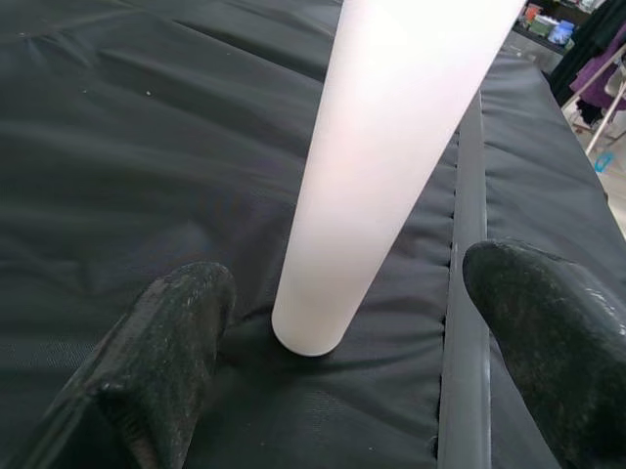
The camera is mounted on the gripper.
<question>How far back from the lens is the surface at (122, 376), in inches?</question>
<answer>2.3 inches</answer>
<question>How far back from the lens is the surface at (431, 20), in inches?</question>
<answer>3.2 inches</answer>
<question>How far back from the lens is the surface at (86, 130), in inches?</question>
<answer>8.1 inches</answer>
